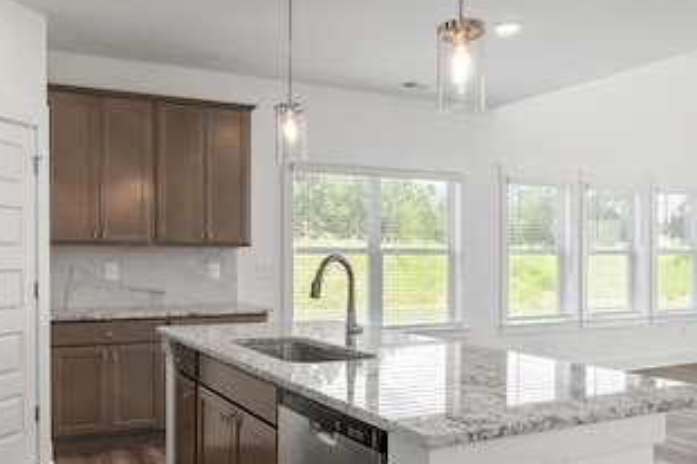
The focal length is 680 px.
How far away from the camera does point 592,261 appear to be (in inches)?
305

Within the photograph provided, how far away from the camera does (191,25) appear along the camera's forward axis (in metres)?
4.35

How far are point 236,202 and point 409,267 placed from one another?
203 centimetres

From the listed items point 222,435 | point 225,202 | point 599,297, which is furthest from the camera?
point 599,297

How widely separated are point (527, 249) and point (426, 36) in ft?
10.6

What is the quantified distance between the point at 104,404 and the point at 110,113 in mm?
1963

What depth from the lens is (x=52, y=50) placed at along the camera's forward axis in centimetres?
473

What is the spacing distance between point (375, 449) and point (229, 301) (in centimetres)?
381

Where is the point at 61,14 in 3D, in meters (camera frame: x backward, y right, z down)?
(-4.03, -1.75, -1.32)

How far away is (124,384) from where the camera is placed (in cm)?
428

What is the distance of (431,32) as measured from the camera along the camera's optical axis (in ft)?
15.2

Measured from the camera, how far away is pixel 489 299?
6876mm

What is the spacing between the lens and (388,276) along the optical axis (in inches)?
247

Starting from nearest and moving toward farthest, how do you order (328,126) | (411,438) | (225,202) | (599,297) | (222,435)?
(411,438), (222,435), (225,202), (328,126), (599,297)

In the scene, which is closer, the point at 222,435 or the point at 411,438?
the point at 411,438

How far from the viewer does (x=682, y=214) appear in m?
8.67

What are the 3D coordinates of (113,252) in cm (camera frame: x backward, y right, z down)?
(-486, -175, 15)

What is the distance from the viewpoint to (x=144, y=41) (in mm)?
4618

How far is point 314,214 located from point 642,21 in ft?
9.11

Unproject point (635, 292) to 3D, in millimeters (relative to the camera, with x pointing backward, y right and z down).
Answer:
(-8101, 3212, 706)

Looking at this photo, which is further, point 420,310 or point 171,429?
point 420,310

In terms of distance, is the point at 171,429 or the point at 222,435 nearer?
the point at 222,435

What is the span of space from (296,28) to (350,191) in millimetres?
1963
